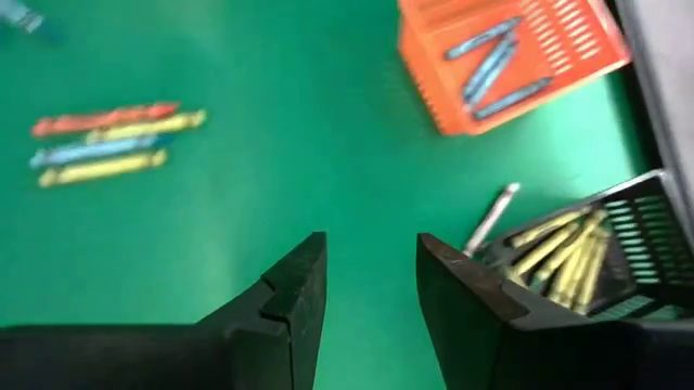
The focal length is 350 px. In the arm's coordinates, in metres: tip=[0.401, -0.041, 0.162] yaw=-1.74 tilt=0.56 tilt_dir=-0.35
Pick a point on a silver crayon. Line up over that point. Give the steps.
Silver crayon: at (490, 217)
Going straight down, the gripper lands at: (336, 258)
Offset right in the image ~ 0.126 m
Offset up in the image ~ 0.035 m
Image right, in the arm's axes = (cos(yaw), sin(yaw)) = (cos(-1.74), sin(-1.74)) = (-0.168, -0.986)
Image up, in the arm's axes = (-sin(yaw), cos(yaw)) = (0.986, -0.168)
Move = offset right * image right + offset up * image up = 0.126 * (-0.168, -0.986) + 0.035 * (0.986, -0.168) = (0.013, -0.130) m
Target = tip + move = (0.401, -0.041) + (0.013, -0.130) = (0.414, -0.171) m
Distance to move = sqrt(0.013**2 + (-0.130)**2) = 0.131 m
Lined up already (within 0.02 m)? 0.131 >= 0.02, so no
